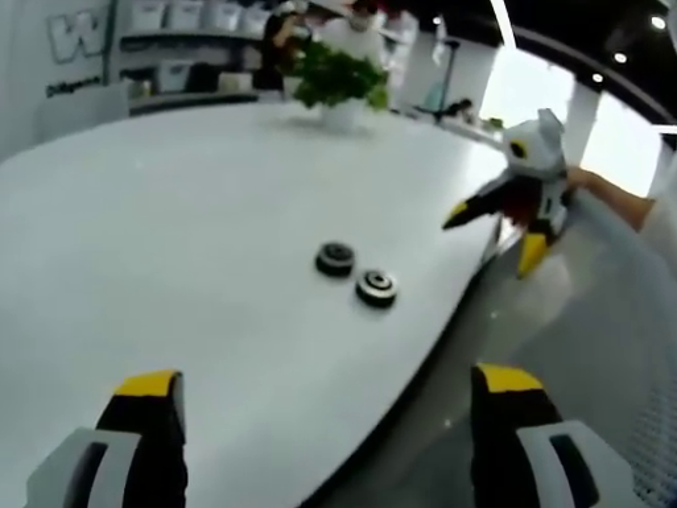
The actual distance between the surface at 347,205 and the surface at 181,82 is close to 227 centimeters.
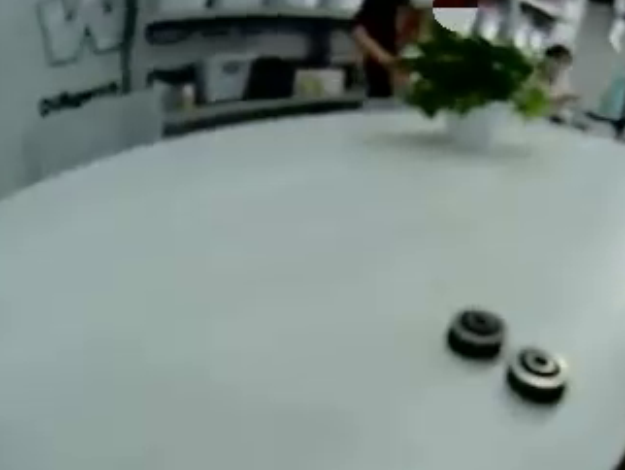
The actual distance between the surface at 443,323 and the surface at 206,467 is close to 21 centimeters.
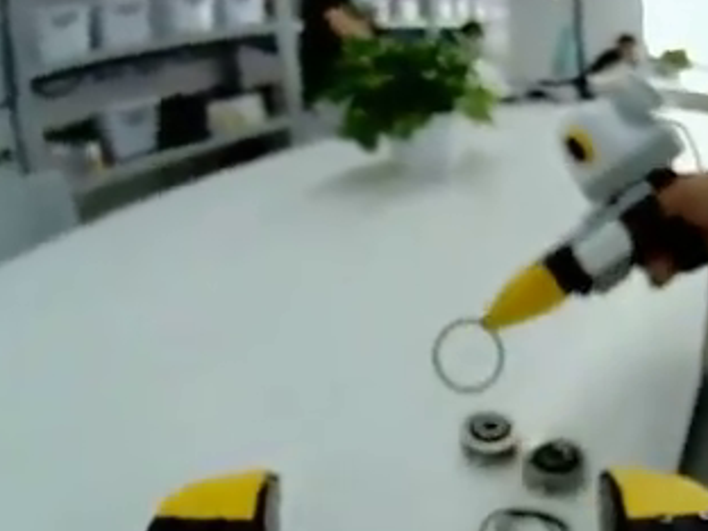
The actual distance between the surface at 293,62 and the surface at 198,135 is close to 63 centimeters.
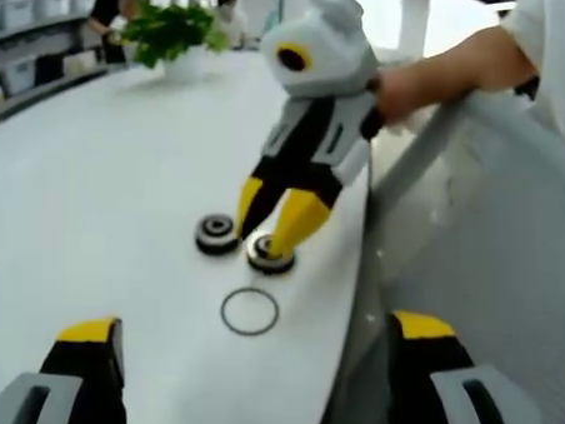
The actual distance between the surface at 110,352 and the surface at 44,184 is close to 38 centimeters.
